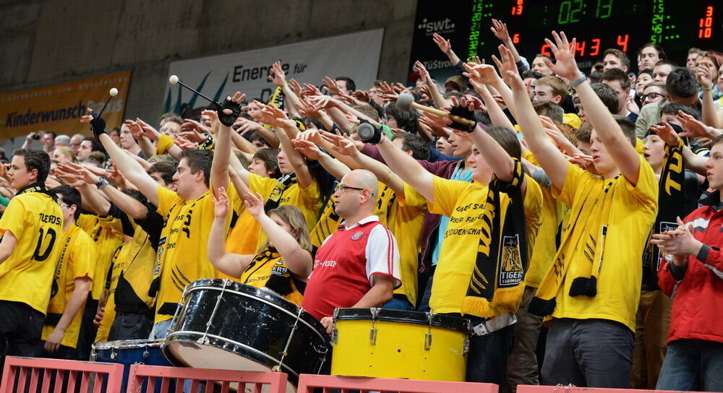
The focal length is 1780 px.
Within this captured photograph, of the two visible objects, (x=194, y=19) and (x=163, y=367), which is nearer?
(x=163, y=367)

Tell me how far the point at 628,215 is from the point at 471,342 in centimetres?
101

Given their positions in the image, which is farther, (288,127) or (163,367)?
(288,127)

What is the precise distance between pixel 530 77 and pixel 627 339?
8.23 m

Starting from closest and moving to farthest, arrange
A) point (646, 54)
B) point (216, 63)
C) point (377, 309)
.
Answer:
point (377, 309), point (646, 54), point (216, 63)

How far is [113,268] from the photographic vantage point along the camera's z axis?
45.7 ft

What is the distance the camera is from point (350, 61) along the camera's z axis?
2444cm

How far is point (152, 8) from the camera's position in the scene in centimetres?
3111

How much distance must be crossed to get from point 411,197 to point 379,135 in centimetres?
112

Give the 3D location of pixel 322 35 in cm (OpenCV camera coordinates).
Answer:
(-58, -235, 2609)

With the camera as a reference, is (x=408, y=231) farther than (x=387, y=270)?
Yes

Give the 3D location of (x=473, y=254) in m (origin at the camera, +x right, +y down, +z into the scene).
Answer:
(0.55, 0.28, 8.72)

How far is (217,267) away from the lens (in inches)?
420

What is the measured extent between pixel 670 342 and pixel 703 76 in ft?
14.0

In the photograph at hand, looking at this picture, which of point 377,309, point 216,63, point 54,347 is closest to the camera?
point 377,309

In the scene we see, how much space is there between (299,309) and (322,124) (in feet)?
17.7

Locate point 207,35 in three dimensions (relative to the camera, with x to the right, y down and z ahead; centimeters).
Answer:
(-254, -265, 2936)

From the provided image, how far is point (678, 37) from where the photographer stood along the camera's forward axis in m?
17.3

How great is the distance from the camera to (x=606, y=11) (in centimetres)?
1859

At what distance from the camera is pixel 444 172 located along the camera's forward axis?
10.8 m

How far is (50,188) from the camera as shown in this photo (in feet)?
46.1

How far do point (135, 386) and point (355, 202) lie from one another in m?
1.66

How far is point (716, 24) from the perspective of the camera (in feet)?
55.6
